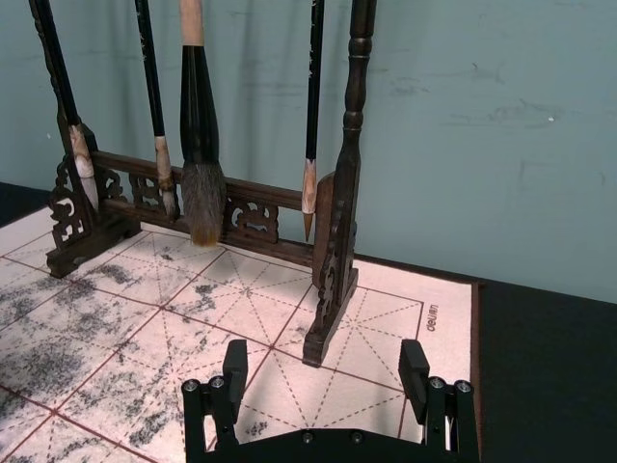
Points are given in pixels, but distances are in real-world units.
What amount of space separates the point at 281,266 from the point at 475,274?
0.193m

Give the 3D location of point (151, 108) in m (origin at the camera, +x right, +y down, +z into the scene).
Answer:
(-0.109, -0.087, 0.266)

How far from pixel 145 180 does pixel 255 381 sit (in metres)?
0.190

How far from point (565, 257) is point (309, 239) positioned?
234mm

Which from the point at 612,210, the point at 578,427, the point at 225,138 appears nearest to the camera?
the point at 578,427

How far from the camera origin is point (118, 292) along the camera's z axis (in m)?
0.329

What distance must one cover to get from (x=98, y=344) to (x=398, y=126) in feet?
0.991

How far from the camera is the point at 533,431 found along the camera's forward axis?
0.230m

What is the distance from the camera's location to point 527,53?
28.9 centimetres

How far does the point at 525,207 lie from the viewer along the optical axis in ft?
1.107

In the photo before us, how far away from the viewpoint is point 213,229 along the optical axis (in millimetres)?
286

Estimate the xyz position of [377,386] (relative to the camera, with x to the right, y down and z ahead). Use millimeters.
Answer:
(48, 104, 255)

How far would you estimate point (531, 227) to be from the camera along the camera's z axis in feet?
1.123

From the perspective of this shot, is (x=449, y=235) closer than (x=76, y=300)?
No

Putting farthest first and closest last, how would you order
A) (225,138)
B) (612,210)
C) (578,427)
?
(225,138) → (612,210) → (578,427)

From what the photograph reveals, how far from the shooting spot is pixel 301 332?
0.296 m

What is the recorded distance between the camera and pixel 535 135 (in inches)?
12.28

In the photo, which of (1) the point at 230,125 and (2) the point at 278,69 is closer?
(2) the point at 278,69

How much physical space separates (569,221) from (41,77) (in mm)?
575

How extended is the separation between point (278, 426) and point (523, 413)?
0.156m

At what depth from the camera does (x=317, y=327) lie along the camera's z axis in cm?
26.7

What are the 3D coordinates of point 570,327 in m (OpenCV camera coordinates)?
(0.214, 0.078, 0.305)

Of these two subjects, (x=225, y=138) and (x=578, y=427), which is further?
(x=225, y=138)
